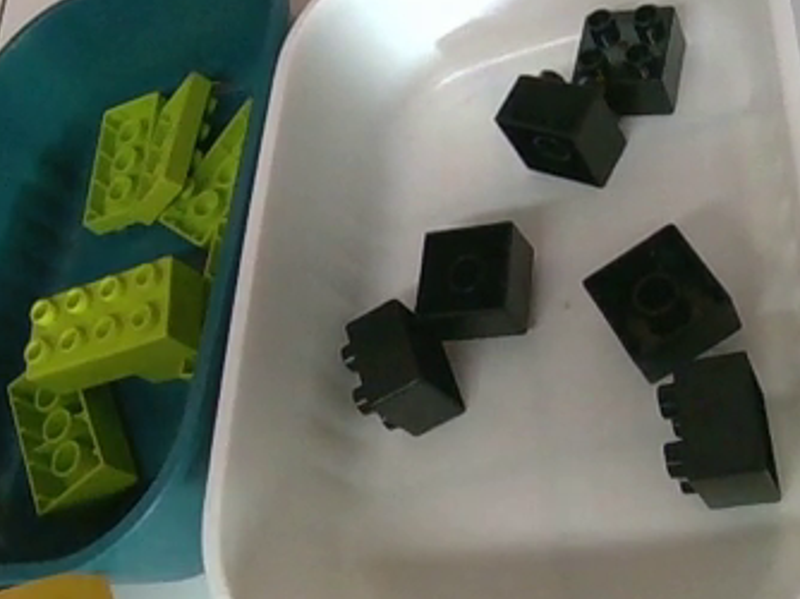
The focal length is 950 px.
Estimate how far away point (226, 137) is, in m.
0.396
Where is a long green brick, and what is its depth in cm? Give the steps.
Pixel: (123, 324)
Edge pixels: (111, 277), (121, 377)
Span in the image = sqrt((121 - 111)^2 + (377 - 277)^2) = 100 px
Real span ≈ 3.6 cm
Depth = focal length * real span / span in the image = 950 * 3.6 / 100 = 34.2 cm
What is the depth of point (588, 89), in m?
0.301
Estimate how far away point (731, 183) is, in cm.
29.8
